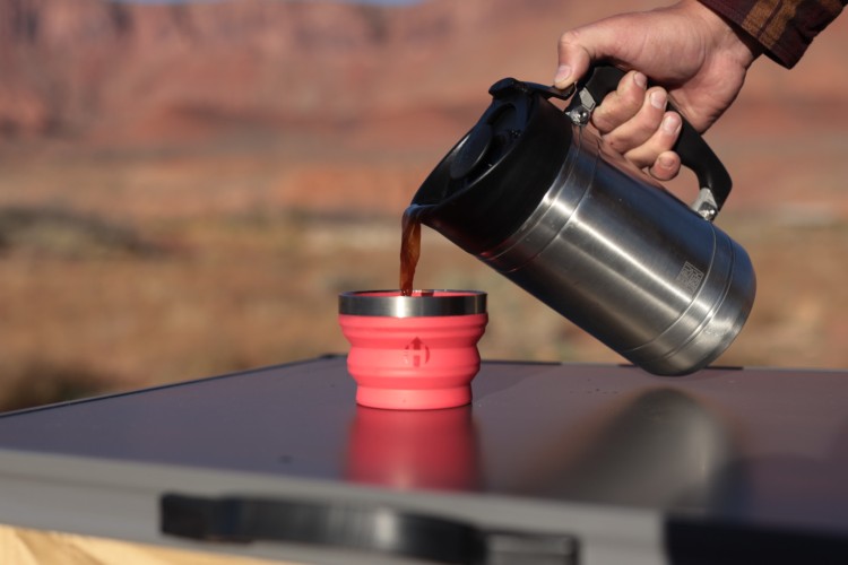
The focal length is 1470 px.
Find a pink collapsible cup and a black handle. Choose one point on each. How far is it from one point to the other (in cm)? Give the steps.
Pink collapsible cup: at (413, 346), depth: about 92.1 cm
Black handle: at (683, 145), depth: about 117.6 cm
Offset across the image: about 26.1 cm
Depth offset = 117.6 - 92.1 = 25.5 cm
Total distance = sqrt(offset across the image^2 + depth offset^2) = sqrt(26.1^2 + 25.5^2) = 36.5 cm
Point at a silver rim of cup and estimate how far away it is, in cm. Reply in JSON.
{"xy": [412, 303], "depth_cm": 90.8}
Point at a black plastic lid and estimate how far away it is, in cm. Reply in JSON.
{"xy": [498, 168], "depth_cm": 88.8}
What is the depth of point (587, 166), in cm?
95.3
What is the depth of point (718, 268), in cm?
100.2
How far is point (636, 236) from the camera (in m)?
0.97
